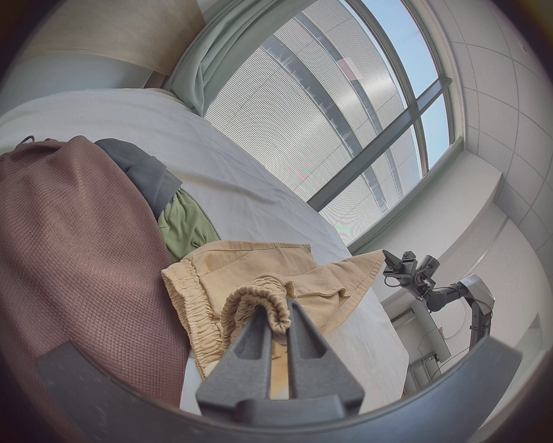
the point at (327, 239) depth (from camera) - 0.934 m
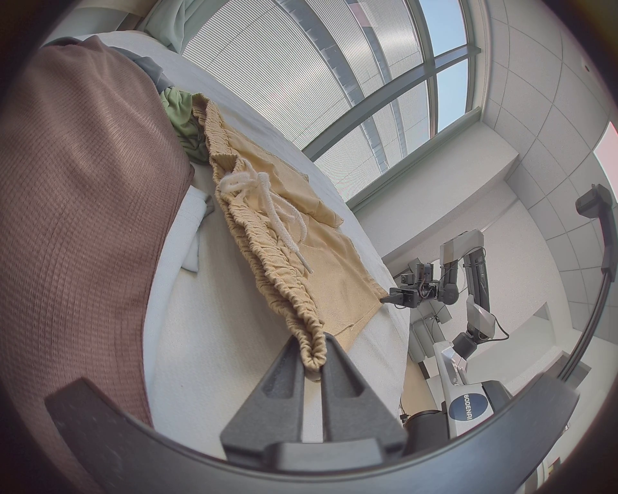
the point at (378, 121) depth (from camera) - 1.353 m
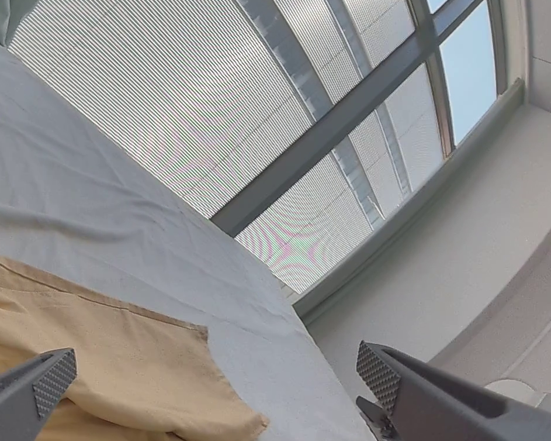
the point at (302, 433) depth (from camera) - 0.609 m
